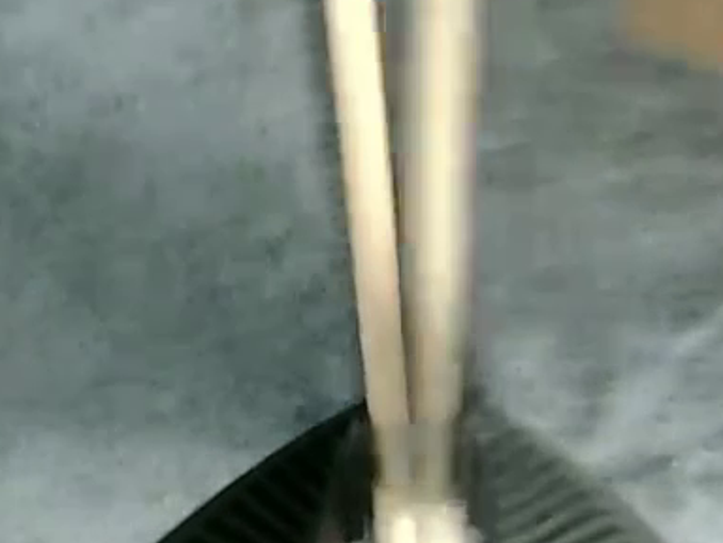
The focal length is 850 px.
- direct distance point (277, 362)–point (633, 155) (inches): 1.9
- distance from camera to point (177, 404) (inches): 4.3
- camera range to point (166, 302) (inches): 4.1
